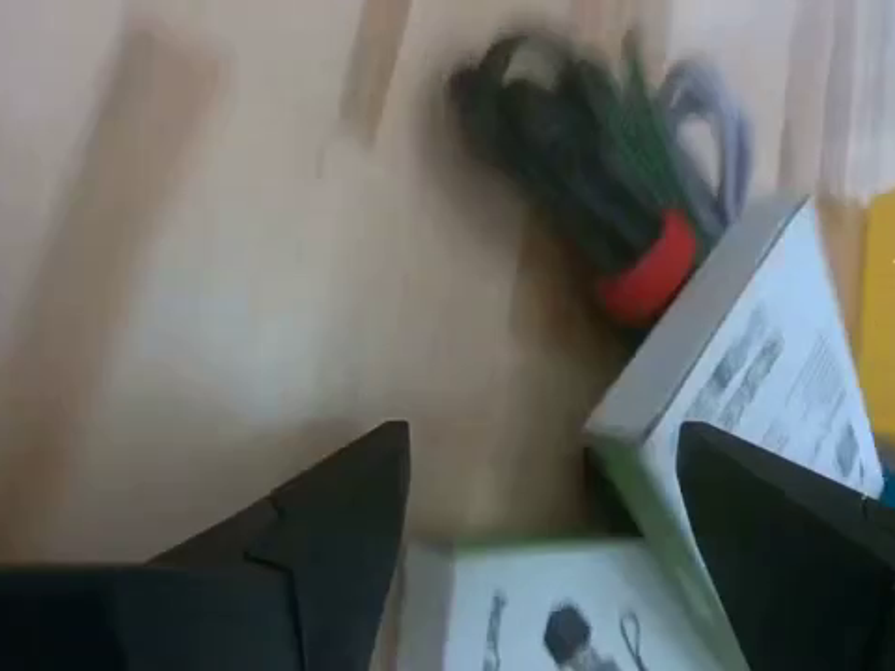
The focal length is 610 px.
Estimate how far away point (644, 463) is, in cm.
11.3
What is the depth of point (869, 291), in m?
0.313
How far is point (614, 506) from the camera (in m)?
0.161
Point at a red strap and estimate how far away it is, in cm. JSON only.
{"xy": [638, 291], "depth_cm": 13.9}
